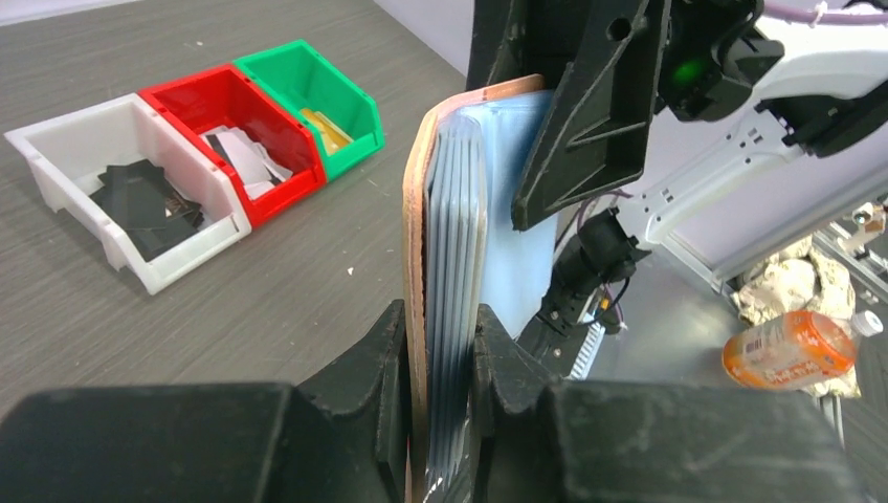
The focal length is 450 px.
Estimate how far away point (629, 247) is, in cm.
57.1
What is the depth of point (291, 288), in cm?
51.3
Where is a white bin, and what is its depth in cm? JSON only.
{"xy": [112, 133], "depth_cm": 47.1}
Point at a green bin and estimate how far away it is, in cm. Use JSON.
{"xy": [304, 83], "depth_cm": 65.5}
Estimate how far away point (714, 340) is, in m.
0.779
